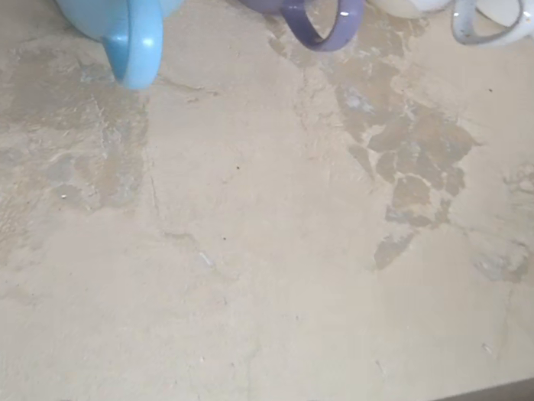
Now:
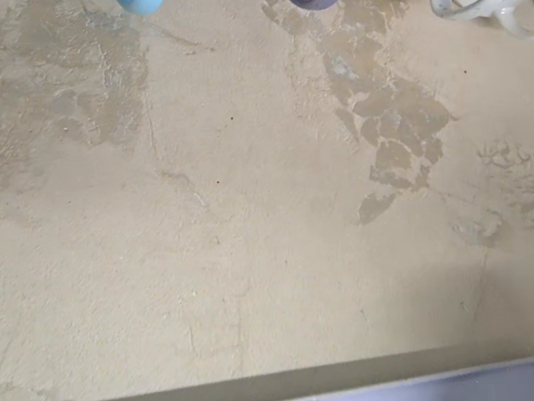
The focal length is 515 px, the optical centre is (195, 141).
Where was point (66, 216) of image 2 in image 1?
[67, 289]
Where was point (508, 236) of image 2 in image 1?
out of view
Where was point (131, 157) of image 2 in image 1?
[132, 220]
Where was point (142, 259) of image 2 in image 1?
[147, 328]
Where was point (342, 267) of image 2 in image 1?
[356, 318]
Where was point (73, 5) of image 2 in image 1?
[67, 60]
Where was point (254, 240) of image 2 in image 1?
[263, 297]
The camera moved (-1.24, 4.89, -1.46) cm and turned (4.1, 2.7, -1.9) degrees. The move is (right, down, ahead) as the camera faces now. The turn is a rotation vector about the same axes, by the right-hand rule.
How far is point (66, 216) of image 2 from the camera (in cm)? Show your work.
Match in image 1: (67, 289)
Lens distortion: small, but non-square pixels can throw off triangulation
Estimated depth ≈ 26.1 cm
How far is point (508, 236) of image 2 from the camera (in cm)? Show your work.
Match in image 1: out of view, so can't triangulate
Estimated depth ≈ 36.0 cm
